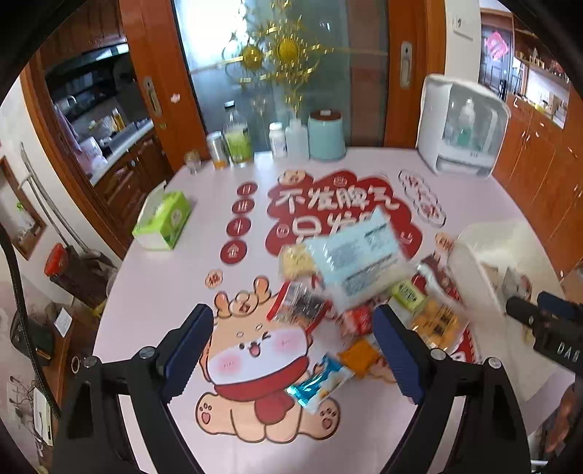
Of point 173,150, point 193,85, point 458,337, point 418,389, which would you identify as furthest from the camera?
point 173,150

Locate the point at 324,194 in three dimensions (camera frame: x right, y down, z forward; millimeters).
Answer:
(82, -122, 510)

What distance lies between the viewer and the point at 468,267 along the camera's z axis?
0.919 feet

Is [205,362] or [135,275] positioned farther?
[135,275]

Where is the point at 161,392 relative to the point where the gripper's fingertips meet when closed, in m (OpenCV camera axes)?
(-0.042, 0.013, -0.077)

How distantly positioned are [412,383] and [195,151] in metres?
0.746

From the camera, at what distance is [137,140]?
1.207m

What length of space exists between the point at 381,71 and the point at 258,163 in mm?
486

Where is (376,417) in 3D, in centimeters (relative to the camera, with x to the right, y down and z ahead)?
(11.7, 22.9, 22.0)

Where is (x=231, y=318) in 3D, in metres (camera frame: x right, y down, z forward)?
(-0.093, 0.115, 0.340)

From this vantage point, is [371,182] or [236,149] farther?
[236,149]

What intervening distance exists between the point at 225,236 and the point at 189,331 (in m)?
0.389

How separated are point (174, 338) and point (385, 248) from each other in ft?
1.038

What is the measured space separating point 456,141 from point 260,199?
565 millimetres

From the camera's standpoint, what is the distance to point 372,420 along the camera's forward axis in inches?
8.59

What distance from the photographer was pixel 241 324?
0.333 m

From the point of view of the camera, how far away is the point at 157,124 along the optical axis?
1.974 ft

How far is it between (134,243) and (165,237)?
153mm

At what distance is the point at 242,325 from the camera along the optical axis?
332 millimetres

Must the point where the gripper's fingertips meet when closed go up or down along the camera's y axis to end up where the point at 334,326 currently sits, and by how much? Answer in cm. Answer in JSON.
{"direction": "down", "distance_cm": 8.4}

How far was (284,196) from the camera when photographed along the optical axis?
52.1 cm

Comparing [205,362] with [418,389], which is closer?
[418,389]

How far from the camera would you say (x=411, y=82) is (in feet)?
1.529

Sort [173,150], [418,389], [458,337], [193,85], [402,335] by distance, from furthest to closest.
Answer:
[173,150]
[193,85]
[458,337]
[402,335]
[418,389]

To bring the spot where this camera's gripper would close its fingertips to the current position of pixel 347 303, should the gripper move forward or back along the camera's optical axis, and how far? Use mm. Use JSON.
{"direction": "forward", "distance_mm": 183}

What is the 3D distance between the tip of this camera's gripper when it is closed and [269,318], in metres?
0.221

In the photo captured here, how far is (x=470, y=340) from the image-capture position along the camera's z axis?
257mm
